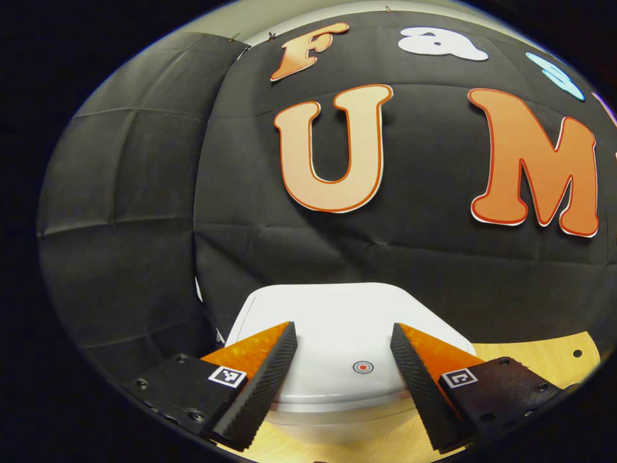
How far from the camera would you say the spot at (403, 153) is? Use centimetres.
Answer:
34.7
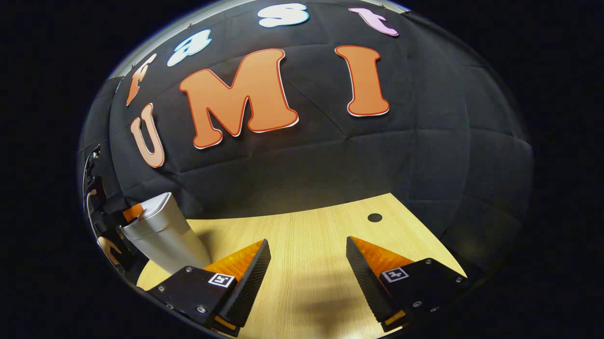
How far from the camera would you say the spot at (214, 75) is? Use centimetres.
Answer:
39.5
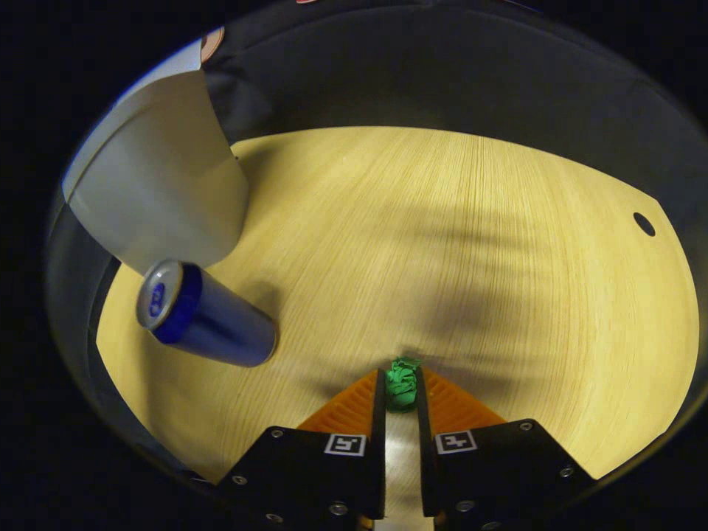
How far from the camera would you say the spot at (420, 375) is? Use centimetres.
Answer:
12.6
